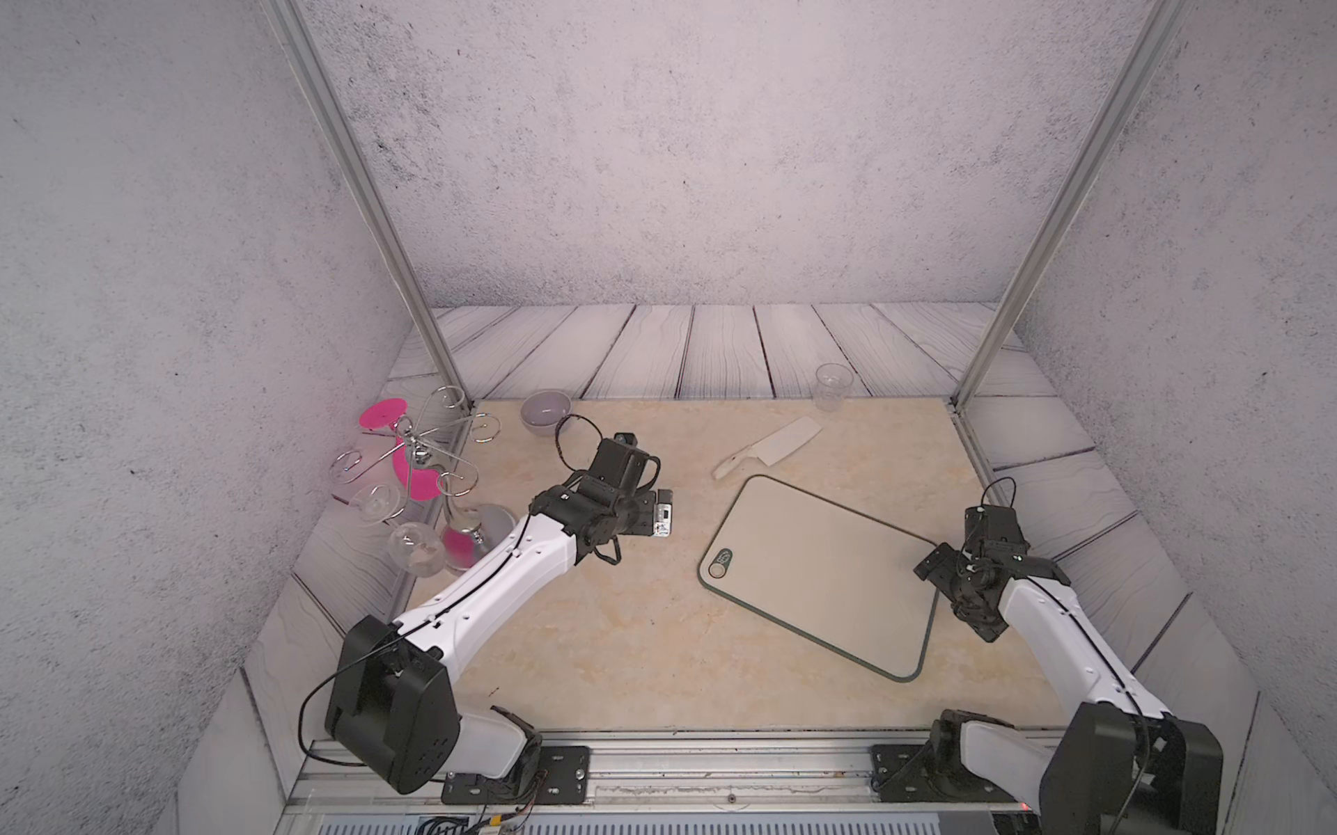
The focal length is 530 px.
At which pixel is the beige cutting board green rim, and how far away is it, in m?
(844, 579), 0.939 m
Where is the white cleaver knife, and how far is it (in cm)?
(771, 449), 114.3 cm
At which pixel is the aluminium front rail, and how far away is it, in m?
(668, 778), 0.757 m
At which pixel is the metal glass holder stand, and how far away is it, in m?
(427, 440), 0.783 m
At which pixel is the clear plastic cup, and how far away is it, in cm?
(833, 378), 122.1 cm
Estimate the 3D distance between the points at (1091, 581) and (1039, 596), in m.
0.465
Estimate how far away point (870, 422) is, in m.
1.200
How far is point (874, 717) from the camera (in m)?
0.799
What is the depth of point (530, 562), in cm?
52.1
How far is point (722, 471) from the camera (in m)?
1.090
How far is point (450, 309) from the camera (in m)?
1.087
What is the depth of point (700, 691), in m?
0.826
